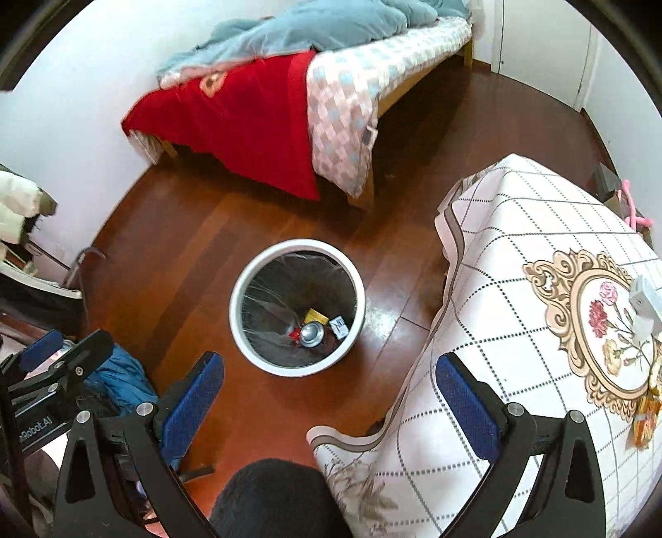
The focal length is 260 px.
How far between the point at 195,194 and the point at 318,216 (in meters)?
0.670

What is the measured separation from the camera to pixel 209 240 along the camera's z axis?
0.897m

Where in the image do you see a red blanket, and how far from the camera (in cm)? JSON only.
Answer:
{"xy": [248, 112], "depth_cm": 57.9}

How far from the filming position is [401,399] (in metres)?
0.310

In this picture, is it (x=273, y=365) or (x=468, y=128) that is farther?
(x=468, y=128)

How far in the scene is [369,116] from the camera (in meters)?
0.440

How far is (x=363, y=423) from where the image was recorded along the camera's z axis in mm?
556

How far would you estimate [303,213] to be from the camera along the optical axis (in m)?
0.859

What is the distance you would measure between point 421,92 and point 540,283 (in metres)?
1.487

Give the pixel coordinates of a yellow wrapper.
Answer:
(315, 317)

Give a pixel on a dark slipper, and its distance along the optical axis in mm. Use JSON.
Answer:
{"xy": [273, 497], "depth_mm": 185}

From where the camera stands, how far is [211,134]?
732 millimetres

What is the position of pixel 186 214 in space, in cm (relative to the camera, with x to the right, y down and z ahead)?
(-64.6, -30.4, 100.2)

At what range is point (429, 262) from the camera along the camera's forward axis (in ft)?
2.294

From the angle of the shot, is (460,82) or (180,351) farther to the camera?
(460,82)

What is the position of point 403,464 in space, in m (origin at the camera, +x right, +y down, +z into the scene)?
(0.063, 0.156, 0.171)

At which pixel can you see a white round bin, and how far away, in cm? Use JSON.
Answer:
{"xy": [359, 290], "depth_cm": 40.9}

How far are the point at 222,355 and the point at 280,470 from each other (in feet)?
1.737

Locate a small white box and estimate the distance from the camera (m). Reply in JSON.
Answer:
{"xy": [338, 326], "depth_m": 0.574}

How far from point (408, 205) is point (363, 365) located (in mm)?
528

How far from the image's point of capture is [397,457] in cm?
18.0

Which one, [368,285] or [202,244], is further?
[202,244]

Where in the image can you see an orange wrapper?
(644, 422)
